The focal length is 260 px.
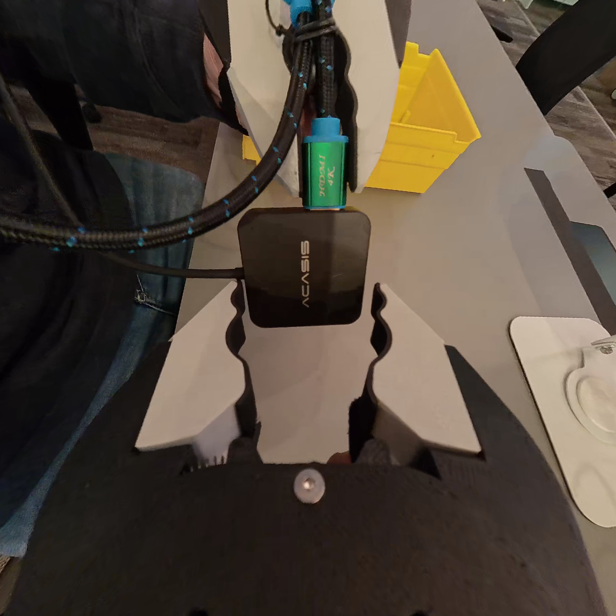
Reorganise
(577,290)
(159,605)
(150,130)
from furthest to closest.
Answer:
(150,130) → (577,290) → (159,605)

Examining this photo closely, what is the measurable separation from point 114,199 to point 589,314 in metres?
0.65

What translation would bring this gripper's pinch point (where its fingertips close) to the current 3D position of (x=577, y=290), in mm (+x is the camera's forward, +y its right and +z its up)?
(245, 414, 12)

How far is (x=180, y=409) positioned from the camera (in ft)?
0.22

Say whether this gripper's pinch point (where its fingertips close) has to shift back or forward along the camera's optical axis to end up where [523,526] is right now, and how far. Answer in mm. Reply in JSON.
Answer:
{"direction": "back", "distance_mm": 105}

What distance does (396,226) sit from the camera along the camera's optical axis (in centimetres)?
38.0

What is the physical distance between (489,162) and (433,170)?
227 millimetres

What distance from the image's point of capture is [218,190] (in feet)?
1.13

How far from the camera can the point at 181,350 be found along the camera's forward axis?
0.09m

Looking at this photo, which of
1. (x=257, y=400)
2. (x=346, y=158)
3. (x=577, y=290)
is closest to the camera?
(x=346, y=158)

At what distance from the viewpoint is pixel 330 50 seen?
0.10 m

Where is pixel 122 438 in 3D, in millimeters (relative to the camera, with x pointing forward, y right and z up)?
(61, -44, -31)

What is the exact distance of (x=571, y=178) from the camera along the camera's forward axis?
0.53 m

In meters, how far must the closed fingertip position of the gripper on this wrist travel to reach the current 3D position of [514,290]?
0.37

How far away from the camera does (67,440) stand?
228 mm

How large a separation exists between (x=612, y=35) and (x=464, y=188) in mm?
831

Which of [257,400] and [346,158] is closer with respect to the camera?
[346,158]

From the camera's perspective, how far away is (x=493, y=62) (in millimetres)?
711

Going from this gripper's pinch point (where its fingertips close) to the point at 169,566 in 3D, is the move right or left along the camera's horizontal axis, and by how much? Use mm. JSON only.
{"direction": "left", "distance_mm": 22}

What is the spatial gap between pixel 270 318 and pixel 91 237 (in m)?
0.08

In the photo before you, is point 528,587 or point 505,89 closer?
point 528,587

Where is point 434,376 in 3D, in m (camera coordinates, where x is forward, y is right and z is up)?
(0.078, 0.038, -0.021)

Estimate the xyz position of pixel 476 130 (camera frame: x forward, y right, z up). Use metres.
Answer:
(0.326, 0.212, 0.224)

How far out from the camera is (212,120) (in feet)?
4.71

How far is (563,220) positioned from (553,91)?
0.69 m

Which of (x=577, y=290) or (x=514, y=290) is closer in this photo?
(x=514, y=290)
